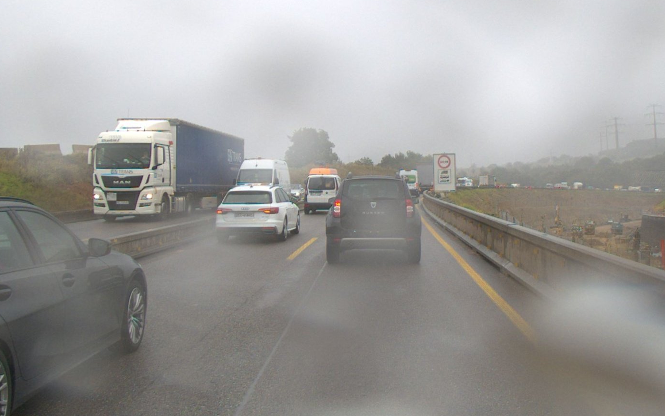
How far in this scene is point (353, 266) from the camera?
14061 mm

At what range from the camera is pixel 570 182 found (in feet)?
28.9

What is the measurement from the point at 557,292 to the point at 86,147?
60.5 meters

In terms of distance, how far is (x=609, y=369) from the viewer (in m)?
6.25

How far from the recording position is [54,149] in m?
60.7

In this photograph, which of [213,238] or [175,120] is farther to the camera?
[175,120]

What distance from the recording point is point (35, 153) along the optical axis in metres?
56.6

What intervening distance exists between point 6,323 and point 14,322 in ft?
0.12

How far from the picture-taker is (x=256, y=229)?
19.5 metres

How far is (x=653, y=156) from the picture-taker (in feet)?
24.1

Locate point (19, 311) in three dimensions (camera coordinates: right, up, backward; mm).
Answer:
(-1892, -594, -4877)

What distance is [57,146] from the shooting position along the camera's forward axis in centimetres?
6099

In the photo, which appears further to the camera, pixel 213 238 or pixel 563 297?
pixel 213 238

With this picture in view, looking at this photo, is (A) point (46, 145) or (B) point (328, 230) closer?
(B) point (328, 230)

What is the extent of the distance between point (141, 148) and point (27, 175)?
18937 mm

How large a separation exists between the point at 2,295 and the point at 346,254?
959cm

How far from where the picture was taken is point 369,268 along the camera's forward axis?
1400 cm

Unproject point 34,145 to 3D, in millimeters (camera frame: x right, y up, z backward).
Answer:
(-21904, 4408, -58869)

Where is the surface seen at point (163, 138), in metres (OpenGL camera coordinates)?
(-6.88, 2.72, -32.17)

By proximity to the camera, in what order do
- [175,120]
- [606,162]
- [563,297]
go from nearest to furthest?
[606,162] → [563,297] → [175,120]

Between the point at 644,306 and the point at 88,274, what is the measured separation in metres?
4.47

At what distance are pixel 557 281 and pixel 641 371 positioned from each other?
3356 mm

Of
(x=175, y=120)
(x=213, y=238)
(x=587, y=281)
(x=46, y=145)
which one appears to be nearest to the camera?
(x=587, y=281)
